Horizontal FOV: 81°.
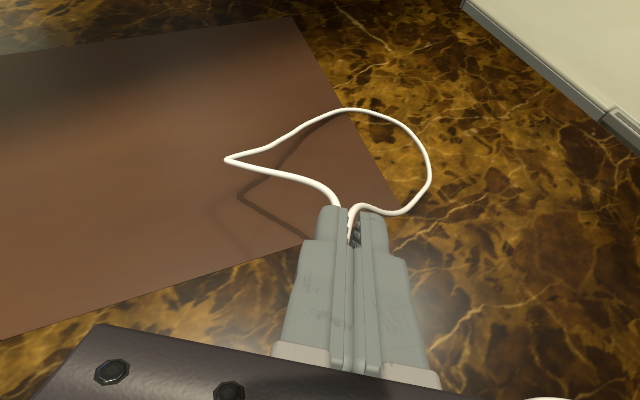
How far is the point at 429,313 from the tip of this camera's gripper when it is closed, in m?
0.13

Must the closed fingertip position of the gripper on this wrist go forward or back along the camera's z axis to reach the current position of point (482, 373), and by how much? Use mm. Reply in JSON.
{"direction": "forward", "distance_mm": 79}

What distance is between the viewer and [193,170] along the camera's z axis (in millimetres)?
284

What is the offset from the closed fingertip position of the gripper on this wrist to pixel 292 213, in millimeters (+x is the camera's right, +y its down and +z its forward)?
(-31, -6, 122)

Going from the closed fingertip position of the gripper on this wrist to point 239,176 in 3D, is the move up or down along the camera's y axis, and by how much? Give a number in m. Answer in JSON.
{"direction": "up", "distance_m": 0.034}

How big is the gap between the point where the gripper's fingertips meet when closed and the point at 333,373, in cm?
9.1

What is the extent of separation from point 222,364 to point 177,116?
0.28 metres

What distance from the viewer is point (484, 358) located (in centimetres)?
23.7

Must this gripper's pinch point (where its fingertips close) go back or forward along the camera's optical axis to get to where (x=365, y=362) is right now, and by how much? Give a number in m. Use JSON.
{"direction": "back", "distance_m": 0.072}

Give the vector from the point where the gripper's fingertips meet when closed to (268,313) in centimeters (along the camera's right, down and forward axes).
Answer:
(-4.3, 5.5, 8.4)

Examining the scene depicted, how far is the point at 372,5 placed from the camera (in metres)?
0.43

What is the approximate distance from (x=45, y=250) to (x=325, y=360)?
0.24 metres

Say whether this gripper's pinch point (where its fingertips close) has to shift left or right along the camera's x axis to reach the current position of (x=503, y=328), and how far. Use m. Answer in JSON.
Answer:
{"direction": "right", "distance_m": 0.110}

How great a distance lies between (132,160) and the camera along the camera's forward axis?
0.28 m

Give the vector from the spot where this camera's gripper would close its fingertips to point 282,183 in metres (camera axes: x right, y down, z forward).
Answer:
(-0.039, -0.028, 0.135)

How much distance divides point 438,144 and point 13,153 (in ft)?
1.08

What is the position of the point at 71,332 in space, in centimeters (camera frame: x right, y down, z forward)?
(-14.3, 7.6, 21.8)

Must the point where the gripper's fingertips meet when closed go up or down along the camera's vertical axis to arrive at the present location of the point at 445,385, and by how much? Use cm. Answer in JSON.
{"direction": "down", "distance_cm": 9.5}

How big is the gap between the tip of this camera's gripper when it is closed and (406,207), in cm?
11.2

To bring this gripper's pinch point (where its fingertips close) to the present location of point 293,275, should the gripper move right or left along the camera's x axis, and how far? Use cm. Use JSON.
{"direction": "left", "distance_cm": 2.8}
